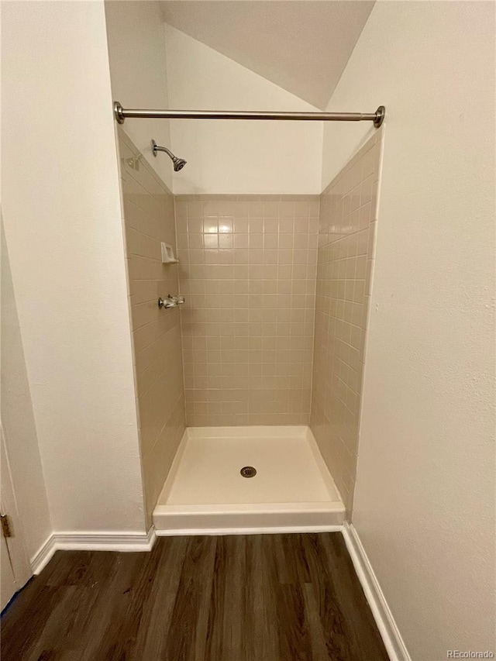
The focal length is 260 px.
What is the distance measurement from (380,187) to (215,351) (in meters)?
1.39

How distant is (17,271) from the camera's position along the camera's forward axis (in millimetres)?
946

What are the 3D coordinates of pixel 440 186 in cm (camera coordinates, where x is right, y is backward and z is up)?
(49, -65, 36)

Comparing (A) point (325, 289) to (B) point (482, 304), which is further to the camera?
(A) point (325, 289)

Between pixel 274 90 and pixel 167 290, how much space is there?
4.60 feet

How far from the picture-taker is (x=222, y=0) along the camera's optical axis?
1.17 meters

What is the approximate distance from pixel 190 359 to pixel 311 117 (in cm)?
154

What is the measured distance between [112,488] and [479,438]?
4.33 feet

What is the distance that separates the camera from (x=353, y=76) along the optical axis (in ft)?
3.83

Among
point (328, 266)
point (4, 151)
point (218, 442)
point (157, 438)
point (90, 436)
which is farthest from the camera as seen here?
point (218, 442)

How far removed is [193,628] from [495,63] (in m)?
1.75

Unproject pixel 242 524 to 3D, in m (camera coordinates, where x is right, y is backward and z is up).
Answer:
(-0.03, -1.26, -0.95)

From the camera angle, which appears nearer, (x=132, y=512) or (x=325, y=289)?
(x=132, y=512)

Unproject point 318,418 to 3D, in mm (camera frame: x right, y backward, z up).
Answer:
(481, -1769, -605)

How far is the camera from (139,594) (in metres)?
1.00

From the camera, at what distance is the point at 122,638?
0.88 m

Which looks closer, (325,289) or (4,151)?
(4,151)

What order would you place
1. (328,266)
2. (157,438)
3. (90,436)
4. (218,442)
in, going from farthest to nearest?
(218,442) > (328,266) > (157,438) > (90,436)

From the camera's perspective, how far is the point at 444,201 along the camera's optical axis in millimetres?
640

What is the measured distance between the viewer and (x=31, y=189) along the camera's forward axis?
904mm

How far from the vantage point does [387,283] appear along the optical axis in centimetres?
91

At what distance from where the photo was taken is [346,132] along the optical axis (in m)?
1.29

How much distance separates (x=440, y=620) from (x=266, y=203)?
1.94 m
